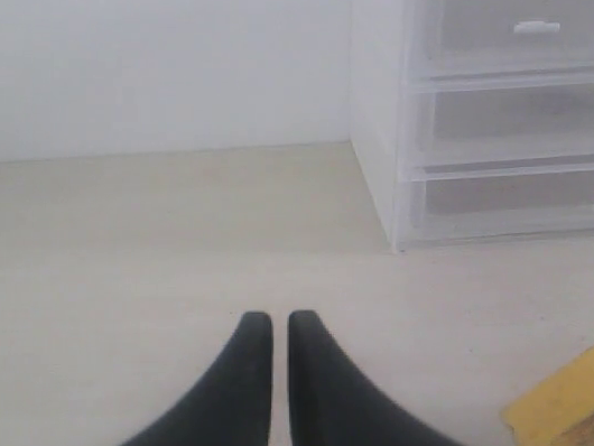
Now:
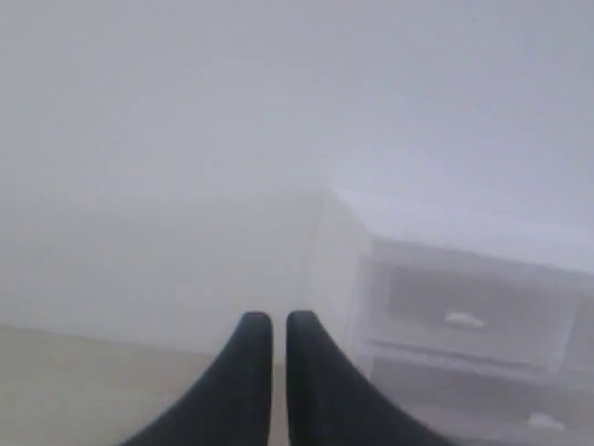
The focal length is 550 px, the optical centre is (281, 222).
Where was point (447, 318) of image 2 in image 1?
[517, 30]
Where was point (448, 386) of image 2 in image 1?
[524, 108]
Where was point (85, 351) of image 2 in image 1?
[146, 165]
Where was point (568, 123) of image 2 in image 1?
out of view
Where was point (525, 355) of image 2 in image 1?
out of view
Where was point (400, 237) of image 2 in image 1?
out of view
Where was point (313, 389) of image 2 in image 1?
on the gripper
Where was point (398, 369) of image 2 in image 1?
[465, 102]
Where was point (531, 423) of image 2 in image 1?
out of view
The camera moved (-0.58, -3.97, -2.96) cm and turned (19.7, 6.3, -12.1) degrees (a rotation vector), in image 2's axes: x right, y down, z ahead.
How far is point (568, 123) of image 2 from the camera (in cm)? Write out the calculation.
Same point in image 1: out of view, so can't triangulate
Estimated depth: about 66.0 cm
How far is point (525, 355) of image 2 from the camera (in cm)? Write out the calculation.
Same point in image 1: out of view, so can't triangulate
Estimated depth: about 46.5 cm
